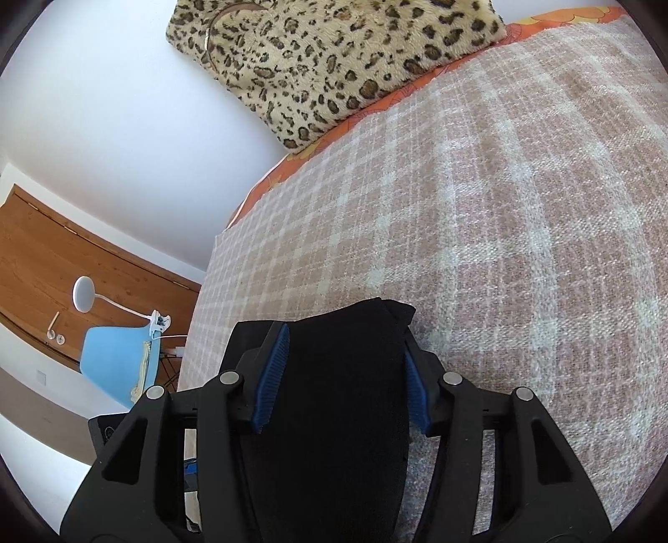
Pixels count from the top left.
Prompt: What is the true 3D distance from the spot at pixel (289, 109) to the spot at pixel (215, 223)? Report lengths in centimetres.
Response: My estimate is 76.3 cm.

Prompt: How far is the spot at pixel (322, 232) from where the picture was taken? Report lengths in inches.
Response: The depth is 9.2 in.

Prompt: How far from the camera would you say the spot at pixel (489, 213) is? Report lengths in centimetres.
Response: That's 11.9 cm.

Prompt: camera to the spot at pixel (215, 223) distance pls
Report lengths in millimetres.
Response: Roughly 976 mm.

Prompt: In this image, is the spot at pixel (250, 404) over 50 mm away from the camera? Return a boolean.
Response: true

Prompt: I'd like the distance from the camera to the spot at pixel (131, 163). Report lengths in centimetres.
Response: 66.4 cm from the camera.

